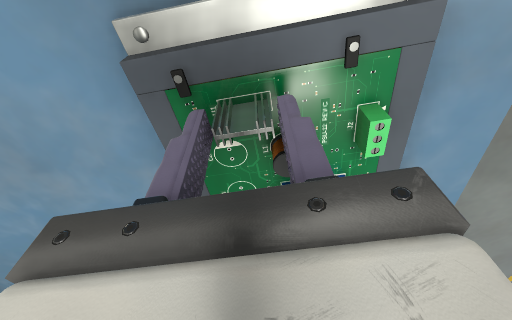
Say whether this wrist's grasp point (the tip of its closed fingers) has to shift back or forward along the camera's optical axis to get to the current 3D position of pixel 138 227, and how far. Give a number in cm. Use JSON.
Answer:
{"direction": "back", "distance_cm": 8.6}

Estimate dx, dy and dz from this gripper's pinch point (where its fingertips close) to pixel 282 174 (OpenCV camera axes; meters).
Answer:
(0.027, 0.038, 0.024)

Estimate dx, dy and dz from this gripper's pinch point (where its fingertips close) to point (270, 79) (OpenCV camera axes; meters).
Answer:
(0.017, -0.024, 0.003)

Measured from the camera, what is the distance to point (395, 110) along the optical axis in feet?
0.56

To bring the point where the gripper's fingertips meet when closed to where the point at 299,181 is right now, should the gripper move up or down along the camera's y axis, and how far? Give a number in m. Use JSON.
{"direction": "down", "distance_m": 0.035}

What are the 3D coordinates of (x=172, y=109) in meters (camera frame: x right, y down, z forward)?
(-0.058, -0.035, 0.165)

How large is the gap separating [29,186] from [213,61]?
0.786 ft

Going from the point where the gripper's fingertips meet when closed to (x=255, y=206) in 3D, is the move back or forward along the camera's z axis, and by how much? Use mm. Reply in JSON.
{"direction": "back", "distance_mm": 87}

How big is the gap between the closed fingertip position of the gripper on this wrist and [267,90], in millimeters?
26

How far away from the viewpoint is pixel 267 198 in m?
0.07

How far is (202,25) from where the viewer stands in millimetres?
145

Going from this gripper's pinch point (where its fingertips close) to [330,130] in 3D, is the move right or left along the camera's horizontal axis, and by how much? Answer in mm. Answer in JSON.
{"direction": "right", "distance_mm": 64}

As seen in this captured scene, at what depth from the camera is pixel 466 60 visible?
0.557 ft

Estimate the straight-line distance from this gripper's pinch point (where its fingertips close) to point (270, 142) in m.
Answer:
0.04

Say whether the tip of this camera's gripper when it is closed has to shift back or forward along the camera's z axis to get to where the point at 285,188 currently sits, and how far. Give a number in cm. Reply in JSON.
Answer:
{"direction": "back", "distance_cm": 8.4}

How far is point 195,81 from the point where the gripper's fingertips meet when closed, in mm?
39

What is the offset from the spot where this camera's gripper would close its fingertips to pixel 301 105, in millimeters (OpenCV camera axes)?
(40, -10, 15)

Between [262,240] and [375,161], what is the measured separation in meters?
0.18

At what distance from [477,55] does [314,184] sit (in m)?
0.19

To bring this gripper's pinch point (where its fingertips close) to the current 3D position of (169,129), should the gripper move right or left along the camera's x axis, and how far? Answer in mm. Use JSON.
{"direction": "left", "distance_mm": 56}
